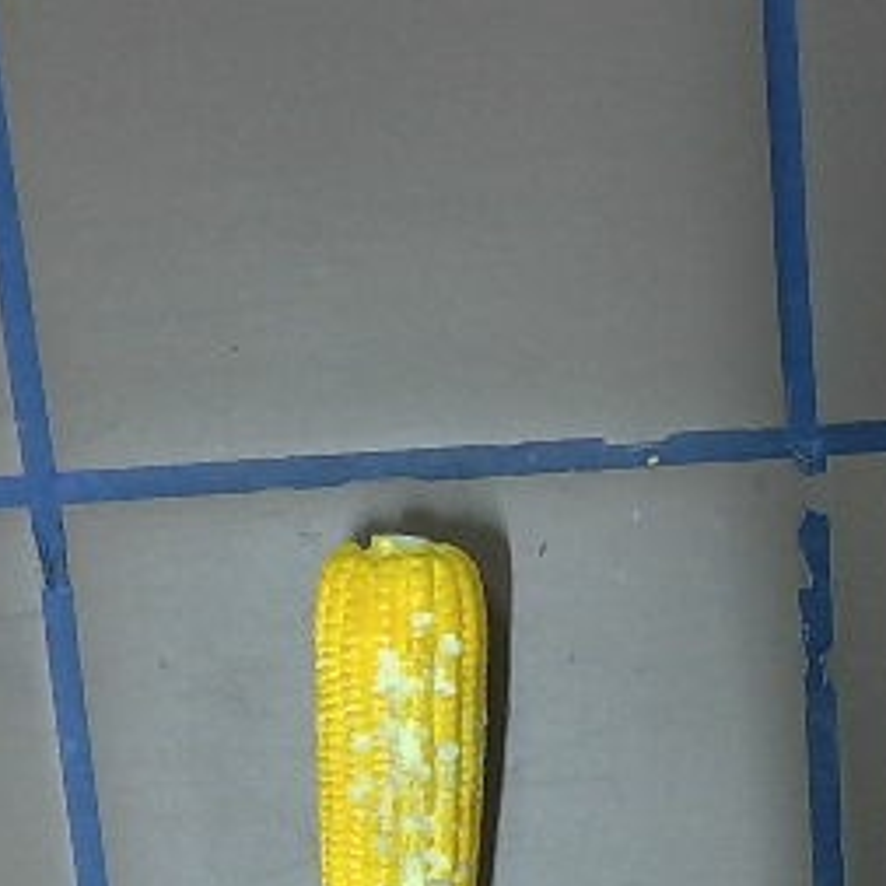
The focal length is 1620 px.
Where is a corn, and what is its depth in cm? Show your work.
Location: (397, 604)
Edge pixels: (320, 824), (478, 824)
Apparent size = 478 - 320 = 158 px
Actual size ~ 4.7 cm
Distance = focal length * actual size / apparent size = 1620 * 4.7 / 158 = 48.2 cm
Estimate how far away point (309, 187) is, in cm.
49.1
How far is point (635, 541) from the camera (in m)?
0.510
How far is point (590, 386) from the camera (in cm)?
50.1
